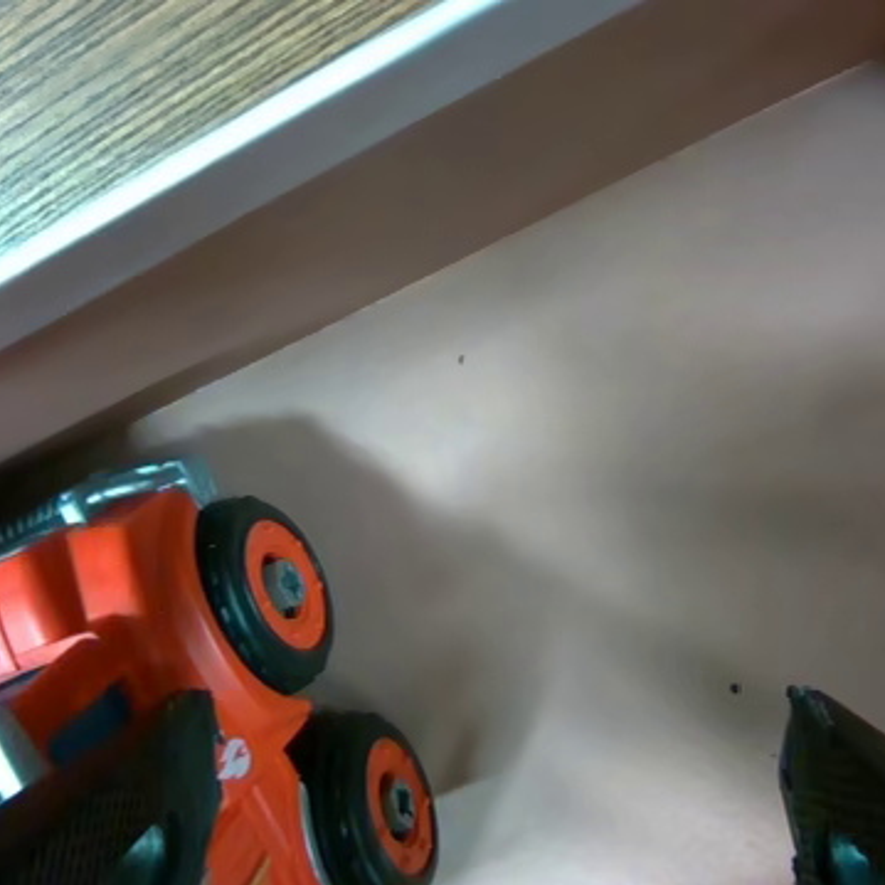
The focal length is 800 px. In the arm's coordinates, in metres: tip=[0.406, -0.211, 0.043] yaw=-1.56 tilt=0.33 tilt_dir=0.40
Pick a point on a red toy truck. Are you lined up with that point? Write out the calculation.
Red toy truck: pixel (139, 600)
Where the gripper would land: (536, 594)
Error right in the picture ≈ -0.053 m
Error up in the picture ≈ 0.010 m
Picture right, in the arm's axes = (cos(yaw), sin(yaw)) = (cos(-1.56), sin(-1.56)) = (0.011, -1.000)
Picture up, in the arm's axes = (-sin(yaw), cos(yaw)) = (1.000, 0.011)
Move = error right × picture right + error up × picture up = -0.053 × (0.011, -1.000) + 0.010 × (1.000, 0.011) = (0.009, 0.053) m
New position = tip + move = (0.406, -0.211) + (0.009, 0.053) = (0.415, -0.158) m
Length of the move = √(0.009² + 0.053²) = 0.054 m
Lined up (within 0.02 m)? 0.054 ≥ 0.02, so no
